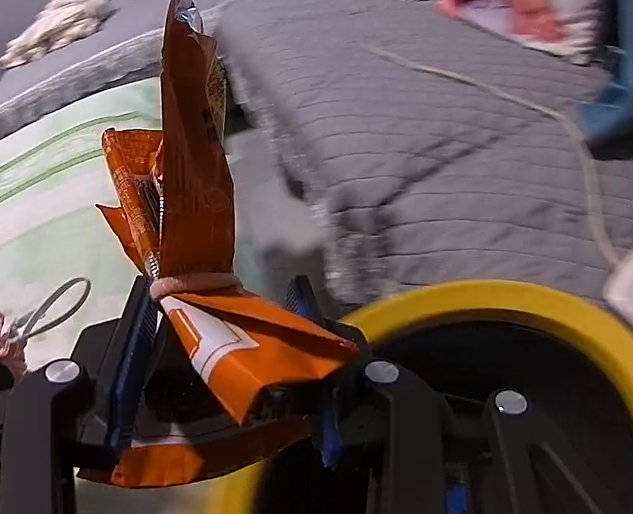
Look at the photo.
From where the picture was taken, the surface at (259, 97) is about 885mm away.
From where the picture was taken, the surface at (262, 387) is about 80mm away.
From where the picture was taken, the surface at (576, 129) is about 499mm away.
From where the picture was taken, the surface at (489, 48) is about 671mm away.
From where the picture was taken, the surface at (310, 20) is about 887mm away.
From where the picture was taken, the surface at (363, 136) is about 582mm away.
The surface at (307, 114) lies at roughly 661mm from the camera.
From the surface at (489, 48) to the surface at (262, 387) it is 767mm.
